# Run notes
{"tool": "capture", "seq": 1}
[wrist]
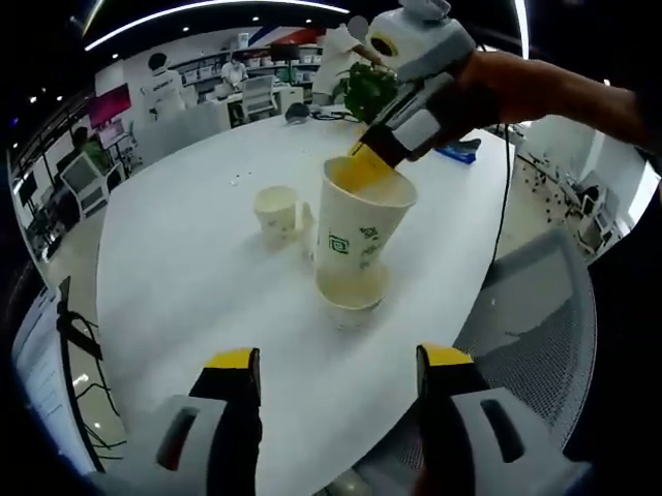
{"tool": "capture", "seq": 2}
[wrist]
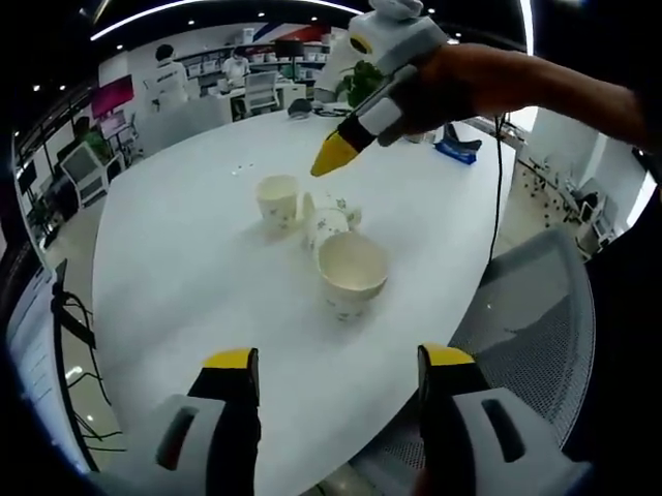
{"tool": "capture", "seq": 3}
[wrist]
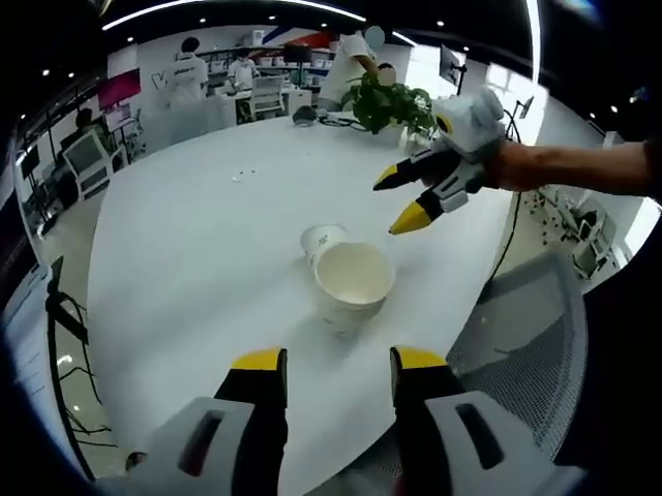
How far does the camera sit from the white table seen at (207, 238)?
35.7 cm
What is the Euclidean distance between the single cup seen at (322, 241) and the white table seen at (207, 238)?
22.9 cm
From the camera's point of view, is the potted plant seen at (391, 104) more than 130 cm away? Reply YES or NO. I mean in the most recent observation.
NO
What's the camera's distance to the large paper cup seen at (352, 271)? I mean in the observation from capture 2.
21.9 cm
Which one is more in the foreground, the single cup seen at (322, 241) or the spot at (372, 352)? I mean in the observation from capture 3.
the spot at (372, 352)
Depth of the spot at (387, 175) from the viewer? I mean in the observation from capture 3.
29.6 cm
